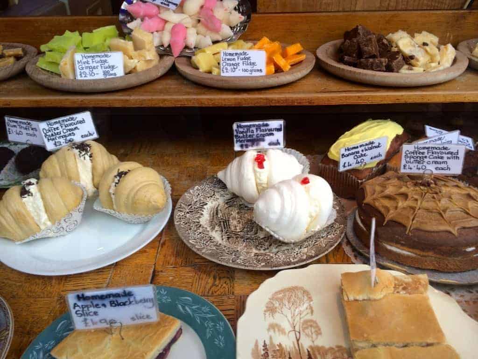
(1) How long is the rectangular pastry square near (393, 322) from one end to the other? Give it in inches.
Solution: 4.0in.
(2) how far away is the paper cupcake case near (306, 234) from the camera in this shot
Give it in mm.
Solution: 764mm.
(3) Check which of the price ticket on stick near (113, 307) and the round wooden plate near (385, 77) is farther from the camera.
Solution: The round wooden plate.
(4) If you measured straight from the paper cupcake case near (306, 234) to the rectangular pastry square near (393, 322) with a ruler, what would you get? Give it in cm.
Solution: 15.9cm.
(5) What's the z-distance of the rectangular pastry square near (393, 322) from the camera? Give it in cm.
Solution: 66.0cm.
